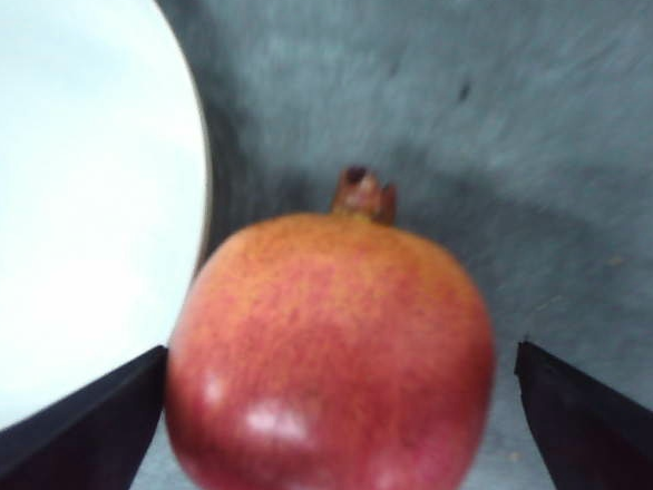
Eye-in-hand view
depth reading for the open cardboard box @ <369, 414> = No open cardboard box in this image
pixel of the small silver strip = Not found
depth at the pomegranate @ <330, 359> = 91 mm
